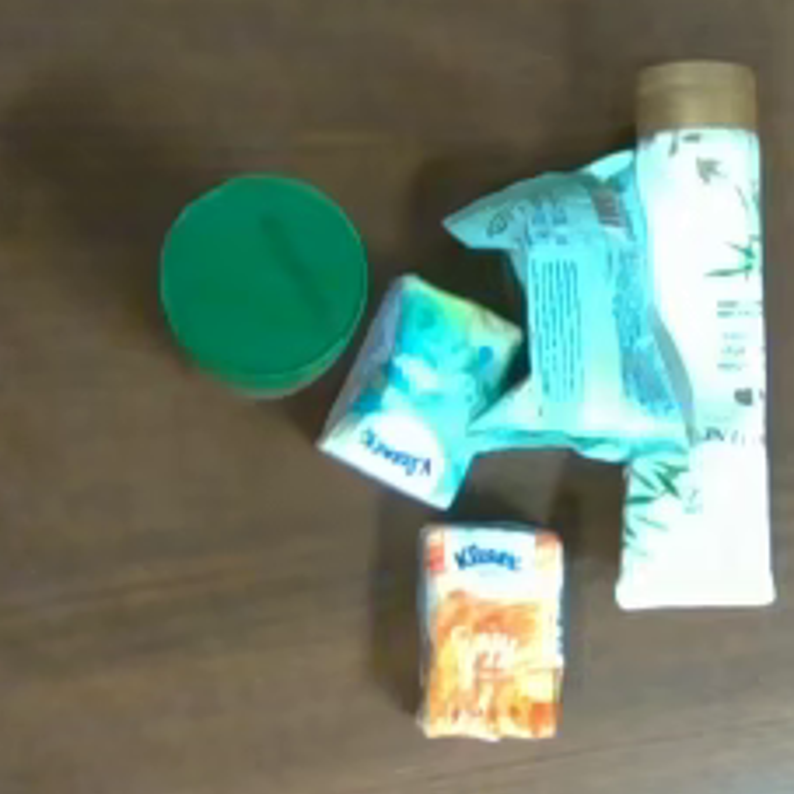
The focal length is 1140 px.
Q: Which side of the teal packet at (435, 355), right or left as the camera sees it, would you poke so that it slides farther from the green screw lid at (264, 271)?
1. left
2. right
A: 1
Q: Which side of the teal packet at (435, 355), left or right in the camera view, faces away from the green screw lid at (264, 271)?
1. left
2. right
A: 2
